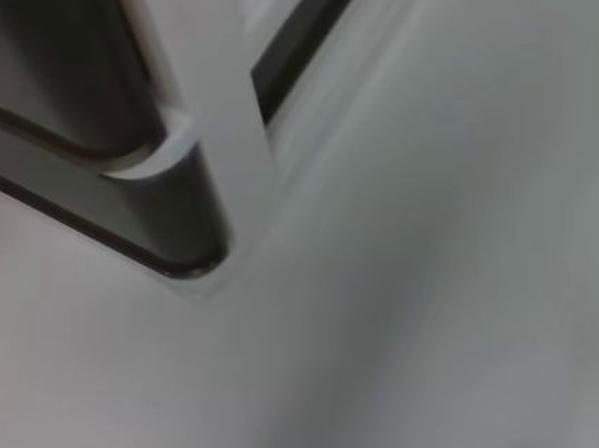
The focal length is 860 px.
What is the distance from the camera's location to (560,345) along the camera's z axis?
0.32 meters

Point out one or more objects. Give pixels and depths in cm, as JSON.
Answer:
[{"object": "table", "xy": [456, 342], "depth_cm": 32.2}]

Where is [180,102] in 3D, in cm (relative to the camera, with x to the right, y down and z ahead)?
(-3.1, -3.2, 22.6)

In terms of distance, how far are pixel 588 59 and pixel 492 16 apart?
43mm

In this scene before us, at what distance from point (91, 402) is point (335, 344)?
0.09m

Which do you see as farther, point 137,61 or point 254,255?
point 254,255

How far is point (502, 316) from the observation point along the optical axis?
325mm

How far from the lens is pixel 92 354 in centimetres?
32.4

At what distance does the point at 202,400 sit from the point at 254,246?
60 millimetres

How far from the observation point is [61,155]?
233mm

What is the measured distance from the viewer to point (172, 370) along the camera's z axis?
32.1 cm

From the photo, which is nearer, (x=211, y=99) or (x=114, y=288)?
(x=211, y=99)

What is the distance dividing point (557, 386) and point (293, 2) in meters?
0.16

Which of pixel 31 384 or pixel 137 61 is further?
pixel 31 384

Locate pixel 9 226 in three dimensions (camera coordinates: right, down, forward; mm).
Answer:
(-116, 1, 342)

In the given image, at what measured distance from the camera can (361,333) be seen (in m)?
0.32

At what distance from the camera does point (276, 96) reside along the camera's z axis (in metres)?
0.33

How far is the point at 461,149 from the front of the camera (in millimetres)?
350
